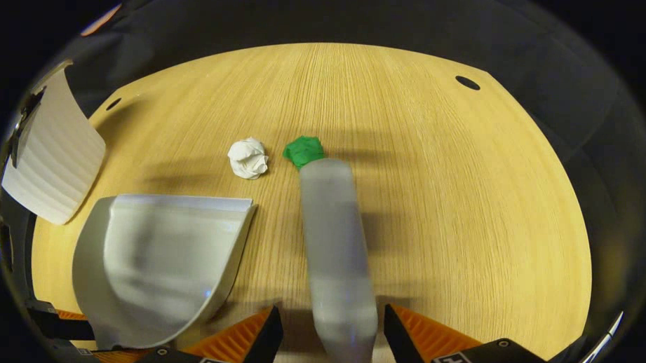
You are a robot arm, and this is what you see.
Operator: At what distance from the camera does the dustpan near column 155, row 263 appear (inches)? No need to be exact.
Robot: I'd estimate 6 inches.
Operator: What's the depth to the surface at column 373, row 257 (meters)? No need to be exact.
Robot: About 0.16 meters.
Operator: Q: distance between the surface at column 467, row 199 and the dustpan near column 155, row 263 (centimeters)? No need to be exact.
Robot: About 31 centimeters, straight-line.
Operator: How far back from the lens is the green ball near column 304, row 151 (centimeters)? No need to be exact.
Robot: 20 centimeters or so.
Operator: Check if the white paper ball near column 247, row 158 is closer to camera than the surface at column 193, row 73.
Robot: yes
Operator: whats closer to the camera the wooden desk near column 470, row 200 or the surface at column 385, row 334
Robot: The surface at column 385, row 334 is nearer.
